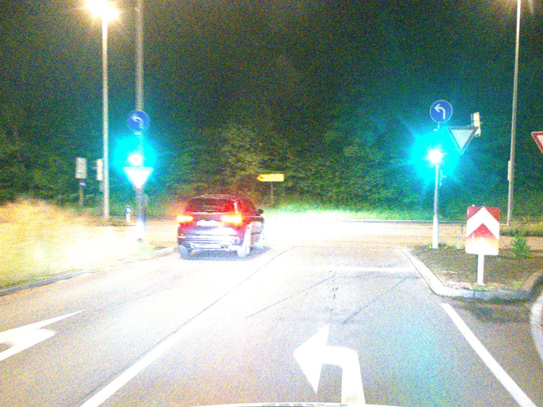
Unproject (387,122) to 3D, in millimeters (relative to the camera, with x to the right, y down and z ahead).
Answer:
(9046, -6016, 42582)

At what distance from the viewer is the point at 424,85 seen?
3973 centimetres

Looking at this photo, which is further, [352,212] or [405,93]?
[405,93]

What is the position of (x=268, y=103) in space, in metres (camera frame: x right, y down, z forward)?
(-0.25, -8.01, 45.86)

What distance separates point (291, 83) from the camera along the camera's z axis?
4407 centimetres

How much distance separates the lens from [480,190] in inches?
1651

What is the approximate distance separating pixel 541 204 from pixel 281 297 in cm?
3712

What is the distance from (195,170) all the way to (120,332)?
130 feet

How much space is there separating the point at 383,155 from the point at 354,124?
4.87m

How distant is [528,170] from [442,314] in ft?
126

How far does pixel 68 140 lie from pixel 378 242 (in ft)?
114

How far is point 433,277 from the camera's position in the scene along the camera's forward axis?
9.83 meters

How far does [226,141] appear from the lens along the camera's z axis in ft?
144

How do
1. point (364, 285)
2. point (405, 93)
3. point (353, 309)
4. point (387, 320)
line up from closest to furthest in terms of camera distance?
point (387, 320)
point (353, 309)
point (364, 285)
point (405, 93)

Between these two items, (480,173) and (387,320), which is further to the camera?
(480,173)

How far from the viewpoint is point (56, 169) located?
4522 centimetres

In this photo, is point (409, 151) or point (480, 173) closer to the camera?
point (409, 151)

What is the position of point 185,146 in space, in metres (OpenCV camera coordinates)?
(-7.00, -4.46, 44.64)

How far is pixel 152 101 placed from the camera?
47987 mm

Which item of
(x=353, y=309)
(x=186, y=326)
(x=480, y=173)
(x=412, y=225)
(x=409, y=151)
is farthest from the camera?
(x=480, y=173)

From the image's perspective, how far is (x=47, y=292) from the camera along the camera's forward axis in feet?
28.3

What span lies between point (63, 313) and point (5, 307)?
0.93 m

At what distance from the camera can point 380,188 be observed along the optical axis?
39.6 metres
